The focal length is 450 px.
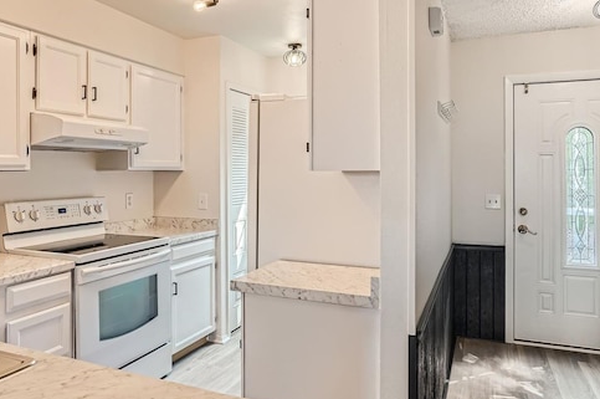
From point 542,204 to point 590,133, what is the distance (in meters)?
0.62

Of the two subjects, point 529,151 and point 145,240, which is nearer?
point 145,240

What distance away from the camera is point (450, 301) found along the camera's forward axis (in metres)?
3.28

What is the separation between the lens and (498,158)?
3617mm

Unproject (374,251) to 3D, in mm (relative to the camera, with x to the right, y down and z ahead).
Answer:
(345, 240, 2111)

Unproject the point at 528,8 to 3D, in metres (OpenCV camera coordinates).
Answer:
(1.50, -1.26, 2.92)

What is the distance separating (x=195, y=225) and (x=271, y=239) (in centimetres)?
147

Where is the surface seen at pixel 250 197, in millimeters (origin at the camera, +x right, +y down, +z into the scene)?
(-272, -15, 2449)

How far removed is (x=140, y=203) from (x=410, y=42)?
8.98 ft

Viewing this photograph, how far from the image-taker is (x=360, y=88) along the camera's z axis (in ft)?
5.61

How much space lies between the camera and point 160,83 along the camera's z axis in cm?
342

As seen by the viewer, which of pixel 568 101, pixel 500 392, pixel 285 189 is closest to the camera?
pixel 285 189

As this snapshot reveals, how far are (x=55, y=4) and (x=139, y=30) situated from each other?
2.31 ft

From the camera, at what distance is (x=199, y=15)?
124 inches

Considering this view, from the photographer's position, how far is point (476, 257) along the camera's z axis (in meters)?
3.69

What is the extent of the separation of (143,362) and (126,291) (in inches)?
18.5

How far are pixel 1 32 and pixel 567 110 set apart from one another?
376cm

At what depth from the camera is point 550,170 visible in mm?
3468

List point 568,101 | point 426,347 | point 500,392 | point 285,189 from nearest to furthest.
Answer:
point 426,347 < point 285,189 < point 500,392 < point 568,101

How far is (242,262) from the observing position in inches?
158

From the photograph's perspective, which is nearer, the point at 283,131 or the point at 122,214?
the point at 283,131

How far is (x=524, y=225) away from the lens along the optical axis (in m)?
3.56
